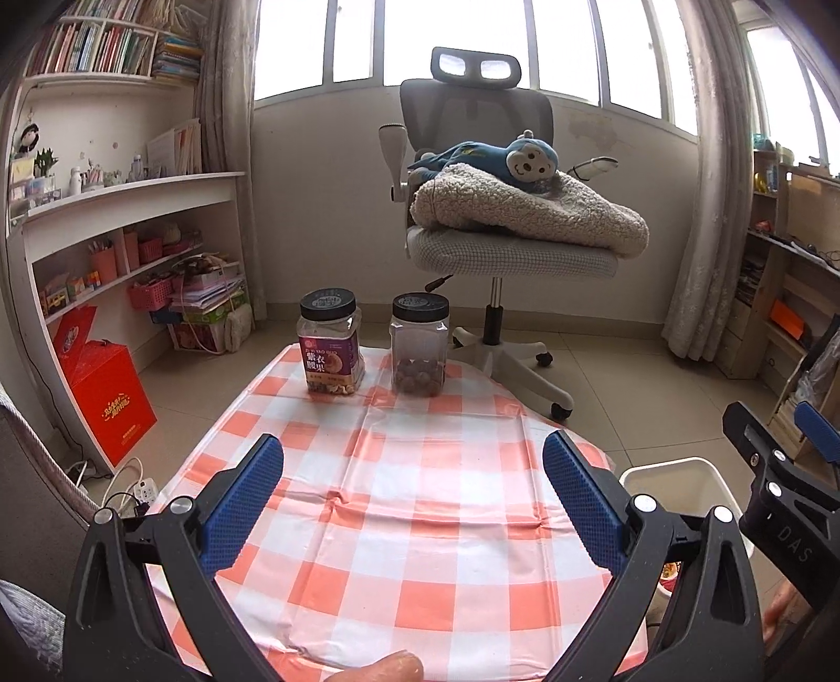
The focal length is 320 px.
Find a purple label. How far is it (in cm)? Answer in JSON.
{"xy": [331, 349], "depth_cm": 51.0}
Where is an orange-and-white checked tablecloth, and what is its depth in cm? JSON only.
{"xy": [410, 525], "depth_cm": 33.3}
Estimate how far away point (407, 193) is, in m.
0.871
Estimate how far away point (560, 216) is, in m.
0.543
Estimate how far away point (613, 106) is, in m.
0.899
